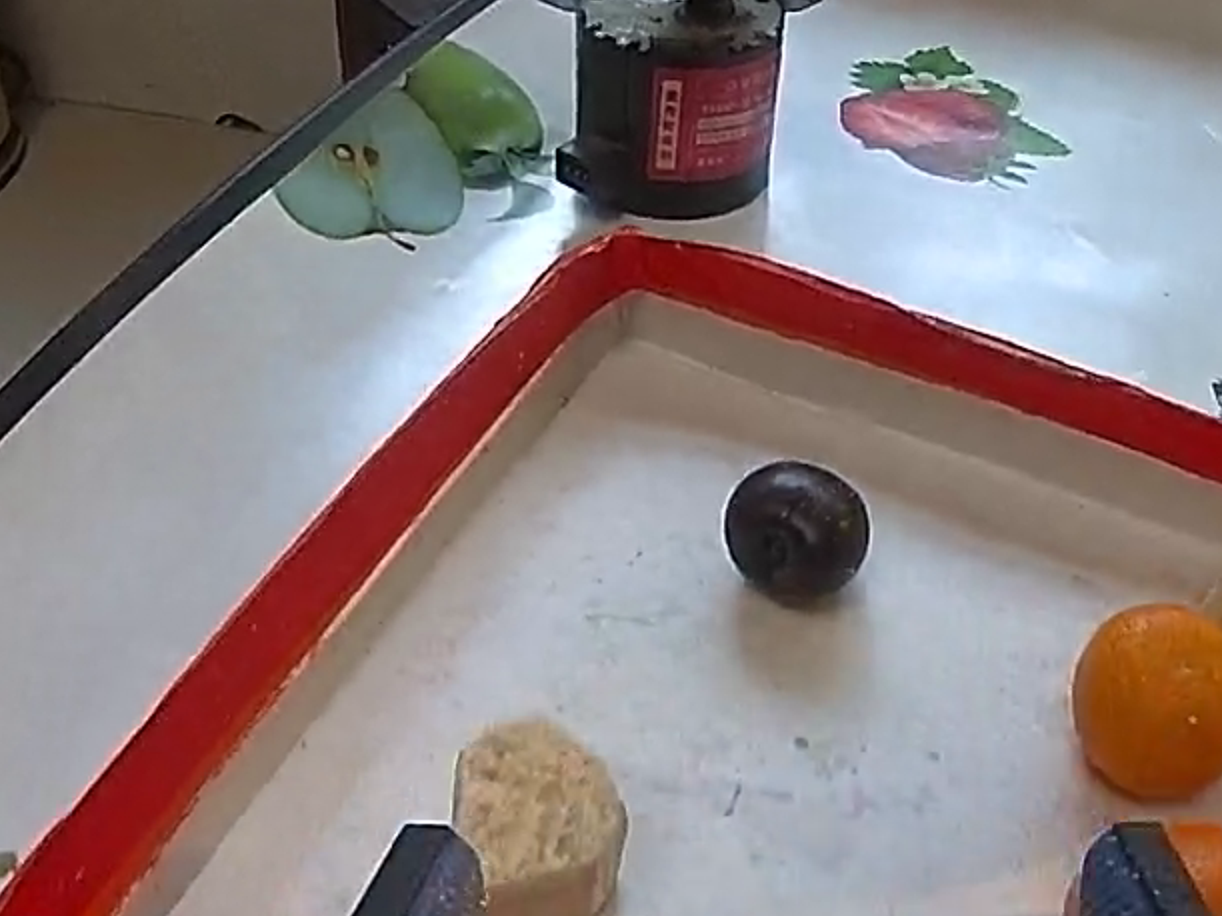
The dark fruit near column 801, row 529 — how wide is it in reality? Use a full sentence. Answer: The dark fruit near column 801, row 529 is roughly 3 cm across.
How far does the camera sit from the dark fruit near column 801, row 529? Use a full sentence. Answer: The distance between the lens and the dark fruit near column 801, row 529 is 23 cm.
